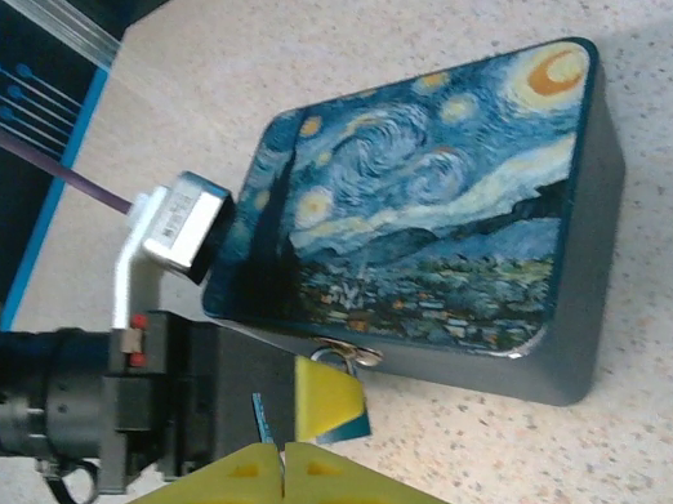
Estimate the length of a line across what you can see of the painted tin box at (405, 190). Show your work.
Real span ≈ 17.9 cm
Edge pixels: (253, 161), (614, 230)
Span in the image = √((614 - 253)² + (230 - 161)²) = 368 px
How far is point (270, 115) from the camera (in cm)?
43.7
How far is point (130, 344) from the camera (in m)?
0.189
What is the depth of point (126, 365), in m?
0.188
